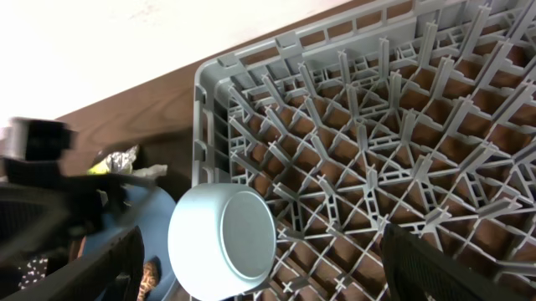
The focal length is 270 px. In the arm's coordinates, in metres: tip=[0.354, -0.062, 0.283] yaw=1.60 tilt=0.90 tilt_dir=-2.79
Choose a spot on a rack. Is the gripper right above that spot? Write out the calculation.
Rack: at (378, 125)
Where the gripper would land: (348, 261)
Gap right in the picture ≈ 0.059 m
Gap up in the picture ≈ 0.171 m
Picture right, in the arm's axes = (cos(yaw), sin(yaw)) = (cos(1.60), sin(1.60)) = (-0.029, 1.000)
Picture up, in the arm's axes = (-sin(yaw), cos(yaw)) = (-1.000, -0.029)
Move = gap right · picture right + gap up · picture up = 0.059 · (-0.029, 1.000) + 0.171 · (-1.000, -0.029) = (-0.173, 0.054) m
Goal = tip + move = (0.354, -0.062) + (-0.173, 0.054) = (0.181, -0.008) m
Length of the move = √((-0.173)² + 0.054²) = 0.181 m
Lined up (within 0.02 m)? 0.181 ≥ 0.02, so no
